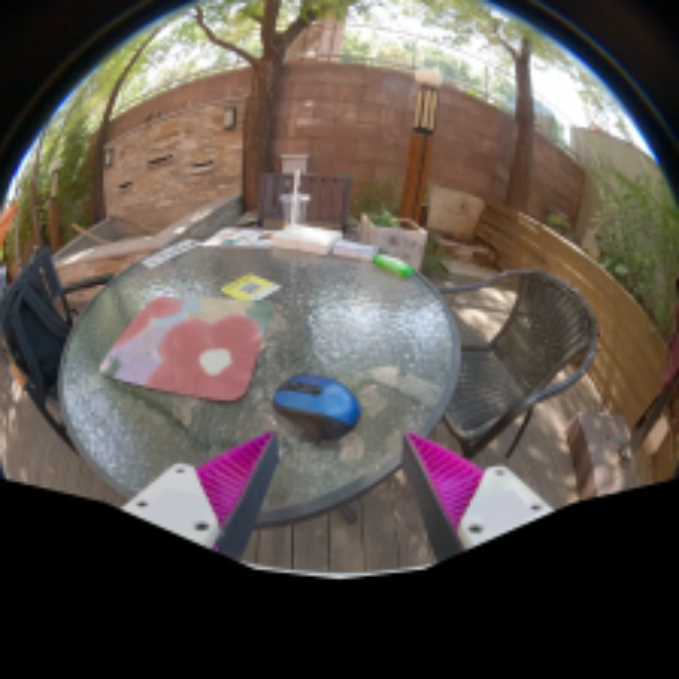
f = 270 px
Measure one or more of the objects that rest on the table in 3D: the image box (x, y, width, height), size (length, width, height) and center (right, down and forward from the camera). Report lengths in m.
1. blue computer mouse: [273, 373, 88, 67], [0.086, 0.055, 0.030], [-0.024, 0.070, 0.268] m

